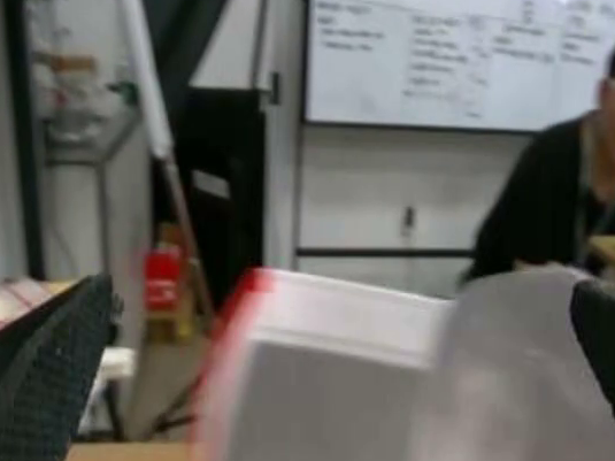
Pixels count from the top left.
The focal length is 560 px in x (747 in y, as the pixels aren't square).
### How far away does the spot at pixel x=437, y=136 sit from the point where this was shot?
8.9 ft.

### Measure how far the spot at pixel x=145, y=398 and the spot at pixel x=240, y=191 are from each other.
2.8 ft.

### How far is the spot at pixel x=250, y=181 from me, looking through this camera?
8.5 ft.

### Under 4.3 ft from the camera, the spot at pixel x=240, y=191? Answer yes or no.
No.

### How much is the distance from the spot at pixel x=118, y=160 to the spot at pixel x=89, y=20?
2.5 ft.

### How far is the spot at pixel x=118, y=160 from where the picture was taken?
6.4 ft.

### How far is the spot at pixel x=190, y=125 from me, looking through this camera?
8.5 ft.

